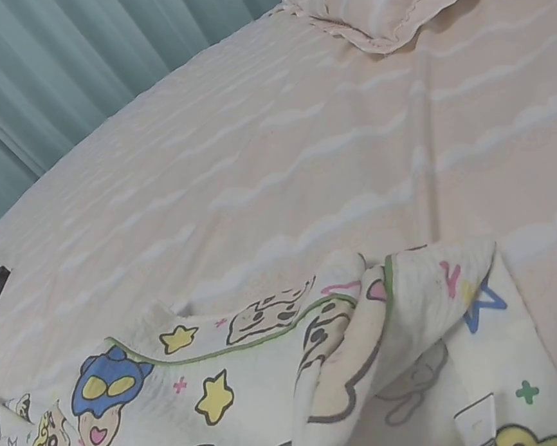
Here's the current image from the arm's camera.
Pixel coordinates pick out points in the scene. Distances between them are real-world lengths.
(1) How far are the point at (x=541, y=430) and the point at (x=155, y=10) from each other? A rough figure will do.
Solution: approx. 1579mm
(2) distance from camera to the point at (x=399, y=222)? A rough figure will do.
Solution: approx. 164mm
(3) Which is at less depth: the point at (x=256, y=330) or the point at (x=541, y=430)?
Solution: the point at (x=541, y=430)
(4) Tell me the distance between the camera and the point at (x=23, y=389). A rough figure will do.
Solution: approx. 248mm
